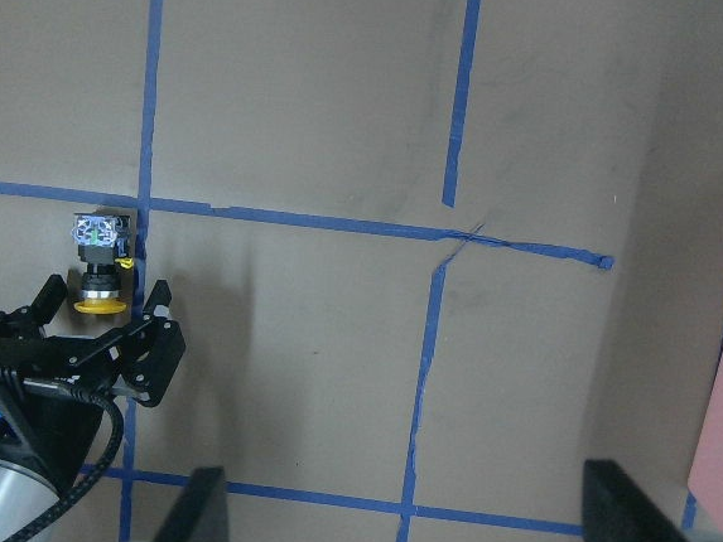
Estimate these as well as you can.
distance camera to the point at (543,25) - 0.440 meters
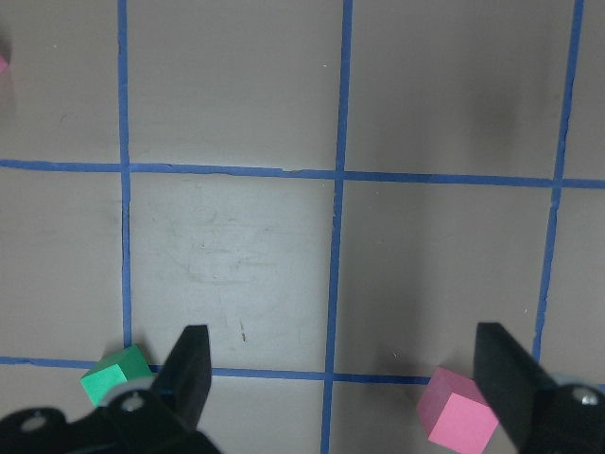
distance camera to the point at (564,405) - 0.096 meters
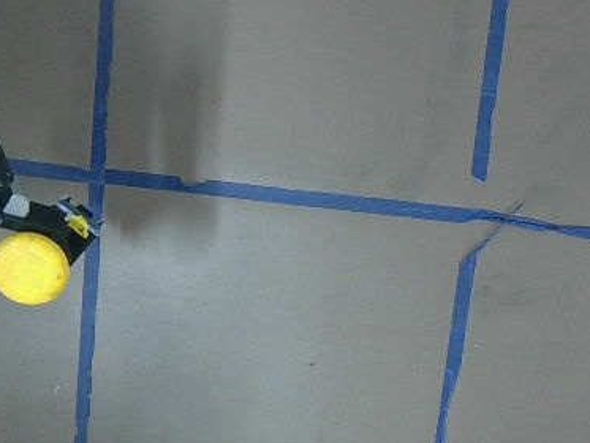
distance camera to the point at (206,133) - 0.476 meters
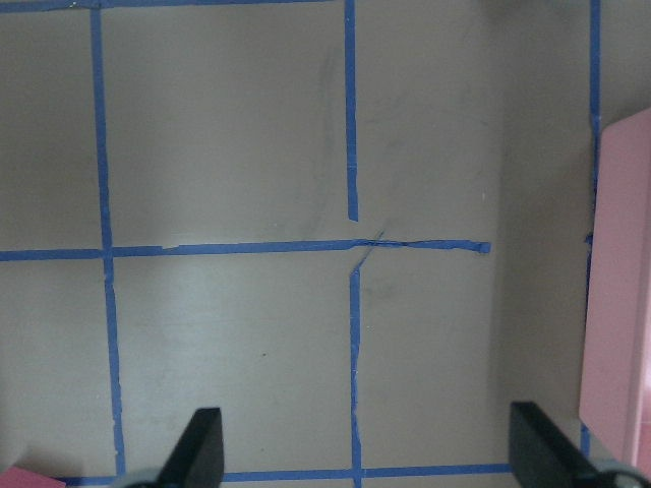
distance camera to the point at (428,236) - 0.465 meters
